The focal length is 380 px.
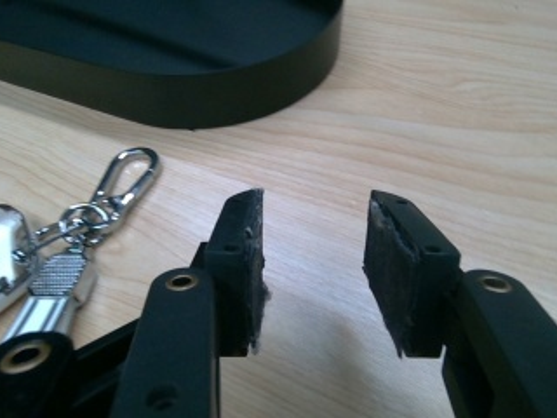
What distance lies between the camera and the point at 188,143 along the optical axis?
0.176 metres

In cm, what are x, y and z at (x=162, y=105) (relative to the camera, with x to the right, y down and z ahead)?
(-5.2, -4.6, 17.0)

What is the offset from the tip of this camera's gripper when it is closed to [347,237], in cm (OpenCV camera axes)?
(1.5, 0.4, 3.0)

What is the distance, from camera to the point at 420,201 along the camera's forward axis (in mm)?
151

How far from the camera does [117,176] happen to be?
165mm

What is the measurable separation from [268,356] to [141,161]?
0.103 metres

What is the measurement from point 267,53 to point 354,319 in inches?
6.12

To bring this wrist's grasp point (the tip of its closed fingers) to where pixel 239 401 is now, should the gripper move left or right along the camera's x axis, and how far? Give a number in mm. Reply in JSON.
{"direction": "left", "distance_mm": 22}

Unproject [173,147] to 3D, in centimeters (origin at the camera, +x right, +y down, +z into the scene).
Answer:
(-4.8, -2.8, 17.4)

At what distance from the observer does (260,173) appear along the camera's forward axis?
0.535ft

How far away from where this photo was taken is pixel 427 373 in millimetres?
113

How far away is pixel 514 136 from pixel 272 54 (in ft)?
0.427

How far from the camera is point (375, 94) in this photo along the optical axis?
0.192 meters

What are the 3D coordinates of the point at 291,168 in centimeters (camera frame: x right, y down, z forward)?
(0.6, -1.8, 16.4)

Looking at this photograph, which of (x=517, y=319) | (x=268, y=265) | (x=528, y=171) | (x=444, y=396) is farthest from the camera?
(x=528, y=171)

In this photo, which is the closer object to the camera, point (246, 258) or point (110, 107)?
point (246, 258)

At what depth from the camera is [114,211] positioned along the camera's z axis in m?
0.150

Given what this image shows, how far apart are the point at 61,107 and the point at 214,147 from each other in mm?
88

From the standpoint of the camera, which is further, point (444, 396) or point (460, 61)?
point (460, 61)

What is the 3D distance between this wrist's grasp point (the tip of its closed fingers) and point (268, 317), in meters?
0.035

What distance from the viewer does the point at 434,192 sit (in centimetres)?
15.4

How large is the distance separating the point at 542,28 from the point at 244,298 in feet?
0.850

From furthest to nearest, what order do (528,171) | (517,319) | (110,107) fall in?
(110,107) → (528,171) → (517,319)

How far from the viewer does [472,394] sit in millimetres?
64

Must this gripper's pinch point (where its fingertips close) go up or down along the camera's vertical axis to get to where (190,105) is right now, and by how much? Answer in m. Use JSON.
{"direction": "up", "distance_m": 0.052}

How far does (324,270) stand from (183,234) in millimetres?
55

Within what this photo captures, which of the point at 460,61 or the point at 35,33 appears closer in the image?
the point at 460,61
